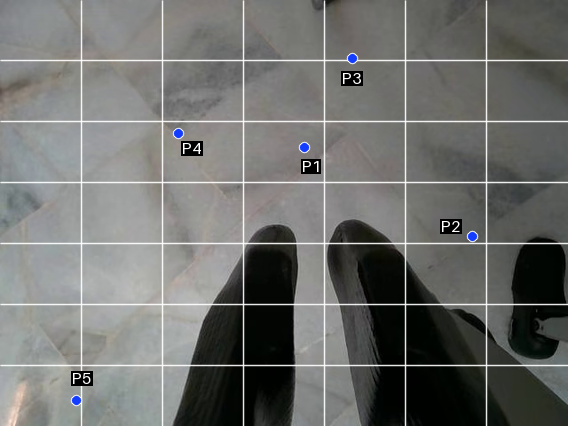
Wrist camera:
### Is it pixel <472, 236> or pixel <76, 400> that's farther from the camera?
pixel <76, 400>

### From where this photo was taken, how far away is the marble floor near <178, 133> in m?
0.70 m

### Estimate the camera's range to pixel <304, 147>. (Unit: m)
0.67 m

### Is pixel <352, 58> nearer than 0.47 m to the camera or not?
no

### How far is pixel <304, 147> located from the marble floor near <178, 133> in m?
0.25 m

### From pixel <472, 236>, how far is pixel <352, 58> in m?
0.39 m

